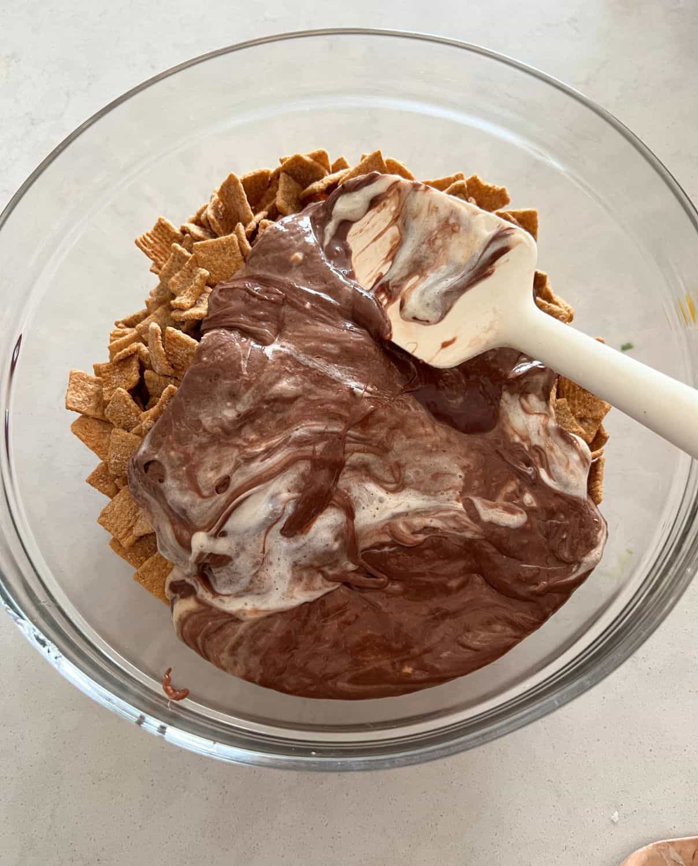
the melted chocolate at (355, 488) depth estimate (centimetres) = 47.9
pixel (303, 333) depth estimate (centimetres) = 47.9
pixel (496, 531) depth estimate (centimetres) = 48.2
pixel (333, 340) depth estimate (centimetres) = 47.8
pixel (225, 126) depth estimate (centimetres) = 58.2
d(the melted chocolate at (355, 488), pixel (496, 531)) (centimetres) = 6.0
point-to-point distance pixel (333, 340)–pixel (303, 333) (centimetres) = 1.2
